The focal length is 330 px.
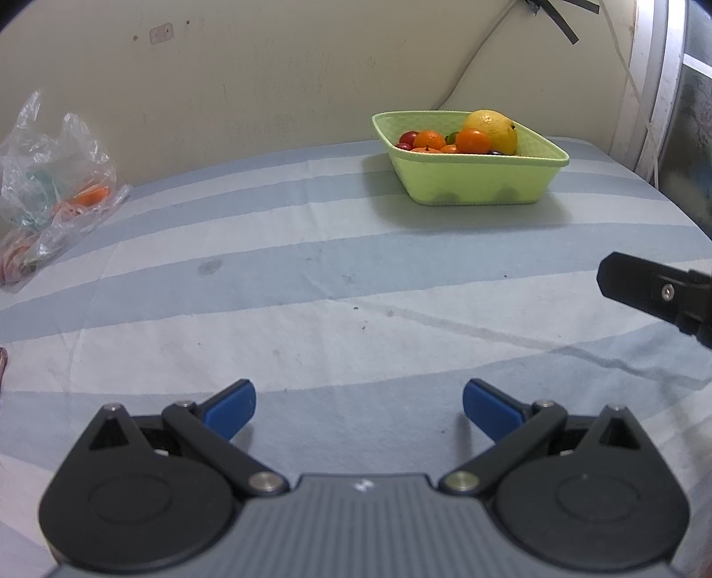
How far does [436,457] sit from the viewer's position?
5.56 inches

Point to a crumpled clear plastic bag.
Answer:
(48, 187)

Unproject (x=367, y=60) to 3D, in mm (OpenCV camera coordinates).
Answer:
(4, -325, 351)

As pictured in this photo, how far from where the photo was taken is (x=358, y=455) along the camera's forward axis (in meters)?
0.144

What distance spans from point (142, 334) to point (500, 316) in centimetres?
24.5

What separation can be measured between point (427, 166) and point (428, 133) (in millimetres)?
109

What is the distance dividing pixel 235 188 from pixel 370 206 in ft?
0.553

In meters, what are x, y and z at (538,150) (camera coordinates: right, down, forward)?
(0.186, -0.164, 0.289)

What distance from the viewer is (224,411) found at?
103mm

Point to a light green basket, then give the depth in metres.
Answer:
(481, 189), 0.260 metres

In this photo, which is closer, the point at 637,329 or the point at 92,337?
the point at 637,329

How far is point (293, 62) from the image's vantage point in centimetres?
33.7

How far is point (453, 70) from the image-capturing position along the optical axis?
1.213 ft

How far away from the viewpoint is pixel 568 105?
41.2 centimetres

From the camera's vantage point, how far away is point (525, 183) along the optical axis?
0.255m

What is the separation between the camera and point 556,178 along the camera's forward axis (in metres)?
0.328

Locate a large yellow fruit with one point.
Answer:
[491, 131]

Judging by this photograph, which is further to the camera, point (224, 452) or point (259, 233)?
point (259, 233)

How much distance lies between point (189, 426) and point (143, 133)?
0.481 meters

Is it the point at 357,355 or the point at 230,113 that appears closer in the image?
the point at 357,355
